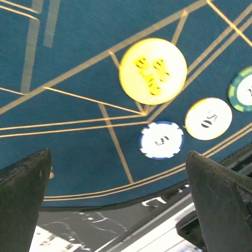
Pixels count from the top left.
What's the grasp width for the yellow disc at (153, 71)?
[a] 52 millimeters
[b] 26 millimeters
[a]
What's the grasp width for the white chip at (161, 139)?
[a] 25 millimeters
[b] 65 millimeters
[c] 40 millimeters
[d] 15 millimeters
[c]
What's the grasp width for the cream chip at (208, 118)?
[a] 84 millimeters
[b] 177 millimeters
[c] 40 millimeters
[c]
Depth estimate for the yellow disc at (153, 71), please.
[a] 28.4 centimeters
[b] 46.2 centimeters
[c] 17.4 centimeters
[c]
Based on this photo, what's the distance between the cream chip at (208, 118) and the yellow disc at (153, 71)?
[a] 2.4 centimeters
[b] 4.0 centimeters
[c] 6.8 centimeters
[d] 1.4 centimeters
[c]
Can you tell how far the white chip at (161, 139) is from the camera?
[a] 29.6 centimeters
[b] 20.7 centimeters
[b]
